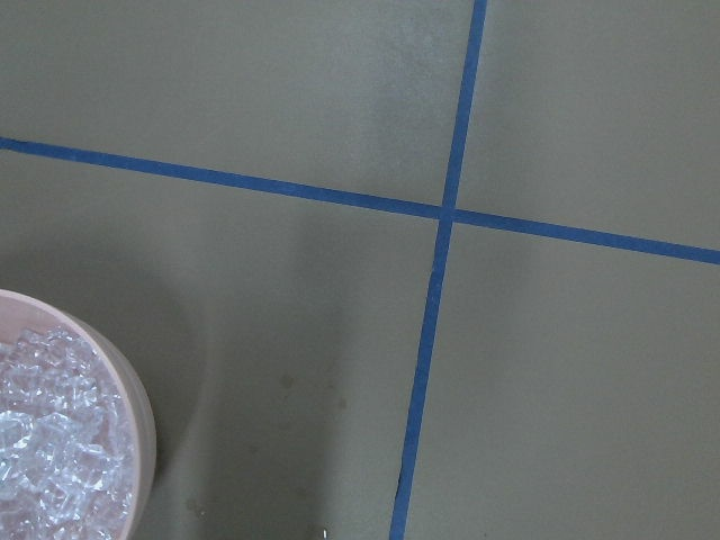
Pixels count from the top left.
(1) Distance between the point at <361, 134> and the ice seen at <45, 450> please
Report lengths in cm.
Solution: My estimate is 30.3 cm.
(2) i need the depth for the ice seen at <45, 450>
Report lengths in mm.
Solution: 328 mm from the camera.
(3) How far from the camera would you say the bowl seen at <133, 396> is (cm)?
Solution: I'd estimate 29.4 cm.
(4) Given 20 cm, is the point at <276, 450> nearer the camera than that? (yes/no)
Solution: no
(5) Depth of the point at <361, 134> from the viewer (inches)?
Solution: The point at <361, 134> sits about 15.6 in away.
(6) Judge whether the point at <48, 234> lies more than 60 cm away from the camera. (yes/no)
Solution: no
